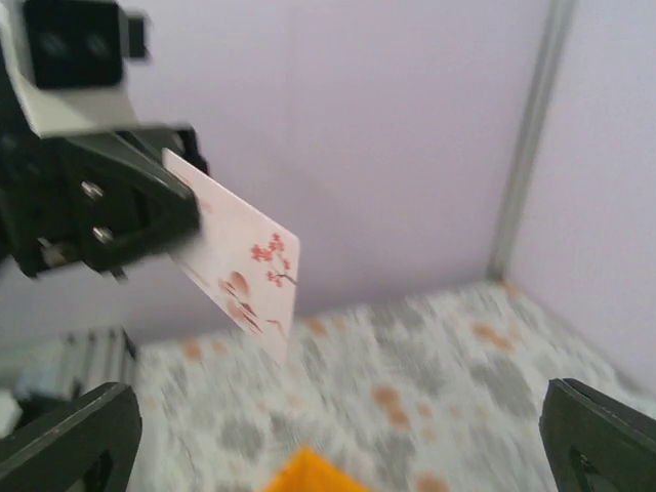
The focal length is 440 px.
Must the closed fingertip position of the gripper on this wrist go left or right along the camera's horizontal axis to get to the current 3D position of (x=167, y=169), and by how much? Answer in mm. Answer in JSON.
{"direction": "left", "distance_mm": 70}

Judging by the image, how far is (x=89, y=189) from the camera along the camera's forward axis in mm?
201

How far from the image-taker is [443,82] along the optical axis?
0.698 m

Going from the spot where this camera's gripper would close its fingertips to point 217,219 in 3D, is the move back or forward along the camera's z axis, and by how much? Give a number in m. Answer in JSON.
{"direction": "forward", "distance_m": 0.071}

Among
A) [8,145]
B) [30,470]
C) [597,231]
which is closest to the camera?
[30,470]

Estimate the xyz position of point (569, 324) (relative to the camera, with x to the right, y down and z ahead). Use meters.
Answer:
(0.428, 0.139, 0.768)

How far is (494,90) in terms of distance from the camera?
0.736 m

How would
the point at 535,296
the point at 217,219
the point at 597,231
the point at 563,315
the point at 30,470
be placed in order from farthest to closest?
the point at 535,296 → the point at 563,315 → the point at 597,231 → the point at 217,219 → the point at 30,470

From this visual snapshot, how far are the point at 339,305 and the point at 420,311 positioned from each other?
6.03 inches

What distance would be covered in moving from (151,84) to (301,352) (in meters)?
0.439

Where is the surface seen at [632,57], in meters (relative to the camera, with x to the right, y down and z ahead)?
(0.424, -0.261, 0.600)

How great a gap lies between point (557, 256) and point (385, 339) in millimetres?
347

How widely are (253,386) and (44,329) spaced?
34.9cm

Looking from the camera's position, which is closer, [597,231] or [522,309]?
[597,231]

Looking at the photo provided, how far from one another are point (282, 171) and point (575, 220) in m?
0.495

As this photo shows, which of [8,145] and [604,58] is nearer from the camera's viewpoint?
[8,145]

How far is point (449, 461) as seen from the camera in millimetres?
534

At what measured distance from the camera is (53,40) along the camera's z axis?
0.631 feet

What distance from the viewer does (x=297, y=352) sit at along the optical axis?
698mm

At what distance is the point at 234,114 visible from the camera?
620 mm

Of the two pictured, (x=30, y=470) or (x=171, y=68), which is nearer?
(x=30, y=470)

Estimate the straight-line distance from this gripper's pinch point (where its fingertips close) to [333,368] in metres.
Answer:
0.592

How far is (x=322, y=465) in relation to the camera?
17.32 inches

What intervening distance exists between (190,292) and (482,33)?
62.8 cm

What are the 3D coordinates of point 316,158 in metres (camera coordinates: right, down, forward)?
(-0.018, -0.137, 0.690)

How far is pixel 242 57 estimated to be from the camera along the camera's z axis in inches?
23.20

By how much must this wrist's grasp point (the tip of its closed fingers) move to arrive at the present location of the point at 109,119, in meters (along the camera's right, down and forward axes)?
(-0.112, -0.097, 0.124)
